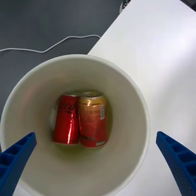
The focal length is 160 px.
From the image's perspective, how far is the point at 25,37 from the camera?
122.8cm

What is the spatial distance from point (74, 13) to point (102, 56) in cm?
99.7

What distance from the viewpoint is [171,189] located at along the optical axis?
46.6cm

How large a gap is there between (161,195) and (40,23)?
4.375ft

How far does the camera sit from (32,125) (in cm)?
30.1

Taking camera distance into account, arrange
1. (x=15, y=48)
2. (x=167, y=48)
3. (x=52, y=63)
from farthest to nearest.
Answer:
(x=15, y=48) → (x=167, y=48) → (x=52, y=63)

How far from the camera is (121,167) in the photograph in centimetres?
26.1

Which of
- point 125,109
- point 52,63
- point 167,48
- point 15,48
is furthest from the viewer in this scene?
point 15,48

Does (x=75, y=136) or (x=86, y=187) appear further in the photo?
(x=75, y=136)

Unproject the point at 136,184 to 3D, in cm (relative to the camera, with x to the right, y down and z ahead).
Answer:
(10.9, 24.1, 45.5)

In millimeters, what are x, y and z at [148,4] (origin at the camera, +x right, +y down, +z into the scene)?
(164, -302, 502)

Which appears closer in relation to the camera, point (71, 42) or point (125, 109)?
point (125, 109)

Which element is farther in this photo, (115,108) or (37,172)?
(115,108)

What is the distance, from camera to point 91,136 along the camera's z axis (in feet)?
1.155

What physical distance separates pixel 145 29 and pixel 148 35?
2.3cm

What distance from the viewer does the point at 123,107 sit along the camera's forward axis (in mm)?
315

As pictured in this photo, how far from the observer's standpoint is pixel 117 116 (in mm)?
358

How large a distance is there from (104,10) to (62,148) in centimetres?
125.5

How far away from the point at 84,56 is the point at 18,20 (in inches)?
50.63

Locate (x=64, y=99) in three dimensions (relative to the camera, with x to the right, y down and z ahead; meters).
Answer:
(-0.082, 0.003, 0.393)

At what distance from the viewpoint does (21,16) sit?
1.232m

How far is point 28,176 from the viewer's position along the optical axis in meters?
0.226

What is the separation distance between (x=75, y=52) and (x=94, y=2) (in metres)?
0.462
